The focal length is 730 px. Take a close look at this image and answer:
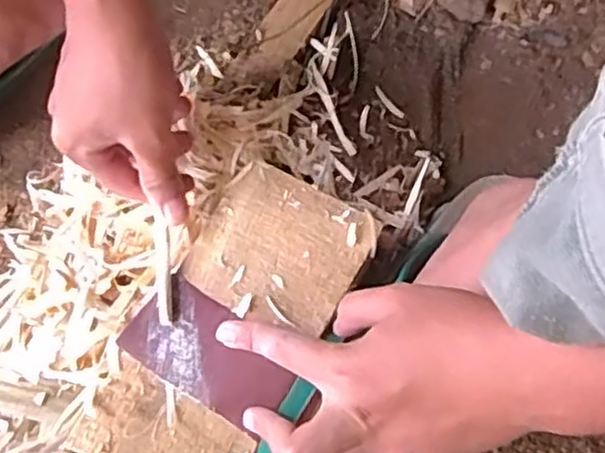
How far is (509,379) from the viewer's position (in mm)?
328

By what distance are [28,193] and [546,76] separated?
1.243ft

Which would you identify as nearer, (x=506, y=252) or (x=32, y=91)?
(x=506, y=252)

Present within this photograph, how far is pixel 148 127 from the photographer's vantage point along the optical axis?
1.298 feet

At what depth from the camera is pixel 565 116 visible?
1.757 ft

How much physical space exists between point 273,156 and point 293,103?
0.04m

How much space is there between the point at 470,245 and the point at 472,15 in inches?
7.83

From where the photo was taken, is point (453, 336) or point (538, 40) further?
point (538, 40)

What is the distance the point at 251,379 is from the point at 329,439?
6.8cm

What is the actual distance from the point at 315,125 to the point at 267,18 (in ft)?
0.31

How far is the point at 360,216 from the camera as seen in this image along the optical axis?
17.66 inches

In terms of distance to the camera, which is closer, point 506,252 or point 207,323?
point 506,252

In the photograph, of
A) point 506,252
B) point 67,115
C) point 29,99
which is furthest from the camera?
point 29,99

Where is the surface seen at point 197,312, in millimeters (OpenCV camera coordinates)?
(-63, 51, 425)

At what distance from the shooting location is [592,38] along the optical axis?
0.54 meters

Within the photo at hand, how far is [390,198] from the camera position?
1.616ft

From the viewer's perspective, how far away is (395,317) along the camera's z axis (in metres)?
0.37

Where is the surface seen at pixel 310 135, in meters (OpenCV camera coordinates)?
(0.004, -0.059, 0.489)

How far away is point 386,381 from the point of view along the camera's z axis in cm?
35.4

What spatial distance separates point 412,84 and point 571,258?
0.29 metres

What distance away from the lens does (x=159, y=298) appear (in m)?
0.42

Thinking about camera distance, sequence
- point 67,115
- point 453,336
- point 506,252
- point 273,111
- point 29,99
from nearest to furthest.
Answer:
point 506,252 < point 453,336 < point 67,115 < point 273,111 < point 29,99

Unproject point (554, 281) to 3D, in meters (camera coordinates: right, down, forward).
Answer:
(0.091, 0.020, 0.271)
